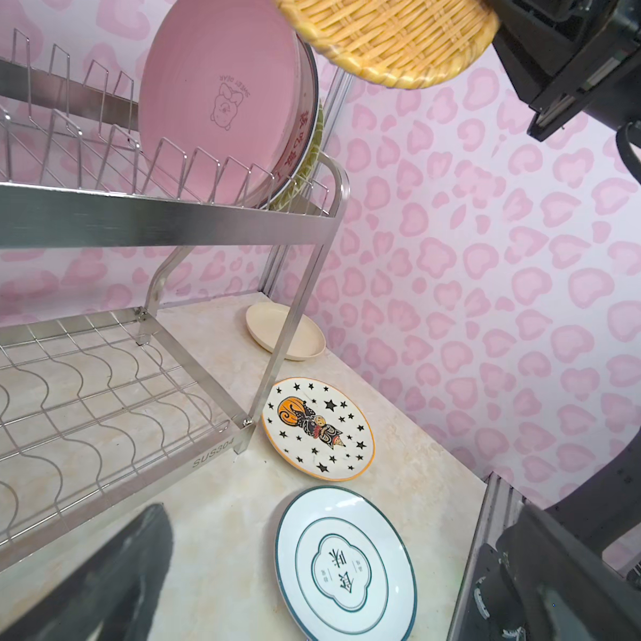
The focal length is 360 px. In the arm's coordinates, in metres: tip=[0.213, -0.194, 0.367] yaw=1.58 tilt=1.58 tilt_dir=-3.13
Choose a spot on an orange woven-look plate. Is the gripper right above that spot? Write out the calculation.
Orange woven-look plate: pixel (400, 43)
Where the gripper would land: below the picture
Error right in the picture ~ -0.020 m
Error up in the picture ~ 0.170 m
Picture right, in the arm's axes = (cos(yaw), sin(yaw)) = (cos(1.58), sin(1.58)) = (-0.009, 1.000)
Picture up, in the arm's axes = (-sin(yaw), cos(yaw)) = (-1.000, -0.009)
Move = error right * picture right + error up * picture up = -0.020 * (-0.009, 1.000) + 0.170 * (-1.000, -0.009) = (-0.170, -0.022) m
New position = tip + move = (0.213, -0.194) + (-0.170, -0.022) = (0.043, -0.216) m
Length of the move = sqrt((-0.170)**2 + (-0.022)**2) = 0.171 m
Lined up (within 0.02 m)? 0.171 >= 0.02, so no
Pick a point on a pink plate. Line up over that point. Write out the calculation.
Pink plate: pixel (218, 92)
Where the gripper would land: below the picture
Error right in the picture ~ -0.155 m
Error up in the picture ~ 0.351 m
Picture right, in the arm's axes = (cos(yaw), sin(yaw)) = (cos(1.58), sin(1.58)) = (-0.009, 1.000)
Picture up, in the arm's axes = (-sin(yaw), cos(yaw)) = (-1.000, -0.009)
Move = error right * picture right + error up * picture up = -0.155 * (-0.009, 1.000) + 0.351 * (-1.000, -0.009) = (-0.350, -0.158) m
New position = tip + move = (0.213, -0.194) + (-0.350, -0.158) = (-0.137, -0.352) m
Length of the move = sqrt((-0.350)**2 + (-0.158)**2) = 0.384 m
Lined up before moving (within 0.02 m)? 0.384 >= 0.02, so no
